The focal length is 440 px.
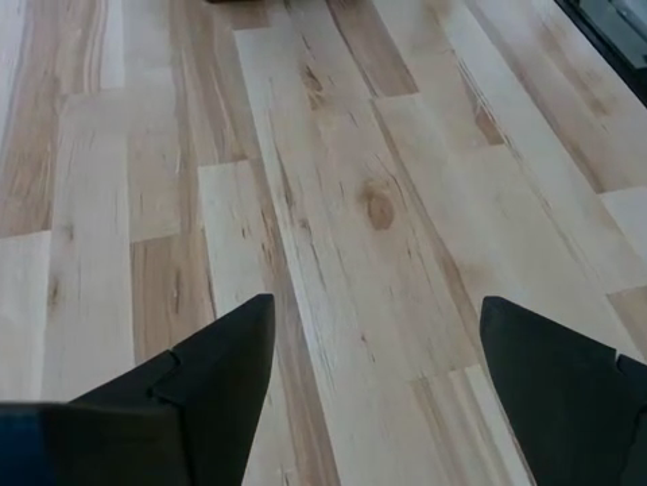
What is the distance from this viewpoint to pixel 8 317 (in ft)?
0.77

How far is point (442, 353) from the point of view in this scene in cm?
23.3

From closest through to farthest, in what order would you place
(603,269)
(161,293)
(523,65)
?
(161,293)
(603,269)
(523,65)

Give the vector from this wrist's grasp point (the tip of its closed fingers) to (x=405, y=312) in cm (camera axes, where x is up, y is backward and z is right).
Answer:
(-1.9, -13.6, 3.2)

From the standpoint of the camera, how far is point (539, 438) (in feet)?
0.26

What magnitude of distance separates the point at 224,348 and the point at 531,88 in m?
0.36

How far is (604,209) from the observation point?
0.29 metres

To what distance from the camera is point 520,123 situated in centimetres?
33.0

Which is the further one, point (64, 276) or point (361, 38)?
point (361, 38)

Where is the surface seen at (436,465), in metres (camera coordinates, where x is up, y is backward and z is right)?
(-0.106, -0.204, 0.054)

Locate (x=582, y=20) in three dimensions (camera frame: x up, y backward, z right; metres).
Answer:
(0.212, -0.406, 0.248)

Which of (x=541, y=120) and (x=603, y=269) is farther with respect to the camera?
(x=541, y=120)

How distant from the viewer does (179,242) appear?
0.861 feet

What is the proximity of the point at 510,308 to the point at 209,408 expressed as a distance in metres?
0.07

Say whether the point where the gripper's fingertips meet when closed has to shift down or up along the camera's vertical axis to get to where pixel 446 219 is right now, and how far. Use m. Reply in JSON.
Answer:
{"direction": "up", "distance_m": 0.035}

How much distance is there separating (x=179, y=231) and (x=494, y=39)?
31.8cm

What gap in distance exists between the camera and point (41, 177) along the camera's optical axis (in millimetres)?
282

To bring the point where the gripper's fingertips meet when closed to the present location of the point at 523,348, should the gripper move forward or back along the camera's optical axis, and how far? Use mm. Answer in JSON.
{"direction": "back", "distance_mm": 25}

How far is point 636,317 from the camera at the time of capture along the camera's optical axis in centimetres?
24.9

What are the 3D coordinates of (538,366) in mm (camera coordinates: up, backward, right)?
(-23, -79, 40)

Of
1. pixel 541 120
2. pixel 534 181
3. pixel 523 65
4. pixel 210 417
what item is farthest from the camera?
pixel 523 65

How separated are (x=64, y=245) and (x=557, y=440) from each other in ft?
0.88

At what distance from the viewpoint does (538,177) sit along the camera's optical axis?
0.992 feet

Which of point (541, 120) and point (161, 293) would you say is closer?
point (161, 293)

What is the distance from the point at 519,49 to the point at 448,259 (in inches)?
9.27

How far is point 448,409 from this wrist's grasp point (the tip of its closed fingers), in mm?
136

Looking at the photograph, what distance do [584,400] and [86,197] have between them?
0.29 meters
